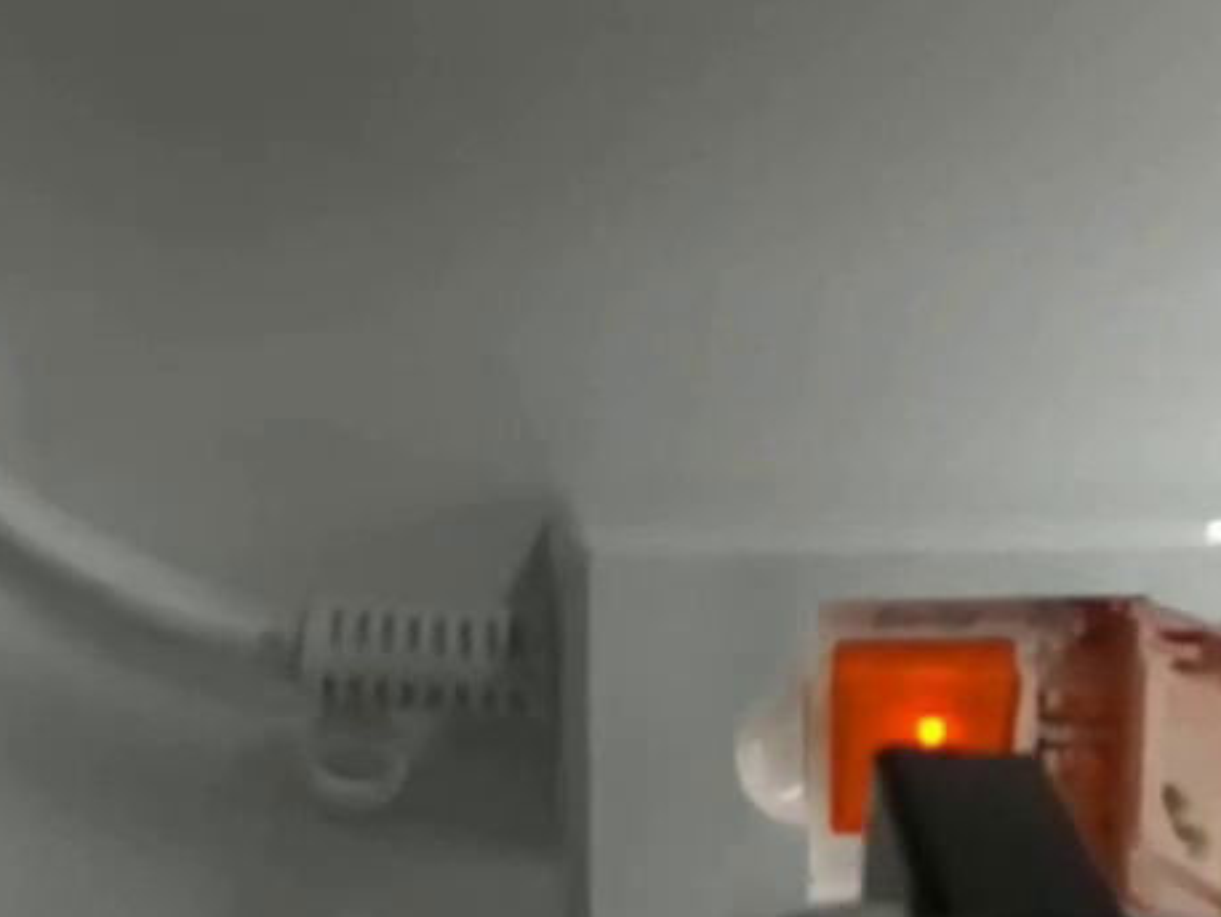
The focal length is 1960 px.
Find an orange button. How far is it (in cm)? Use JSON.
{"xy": [918, 689], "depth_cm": 21.6}
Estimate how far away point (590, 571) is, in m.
0.21
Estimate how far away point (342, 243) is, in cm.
23.7
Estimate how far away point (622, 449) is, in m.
0.24
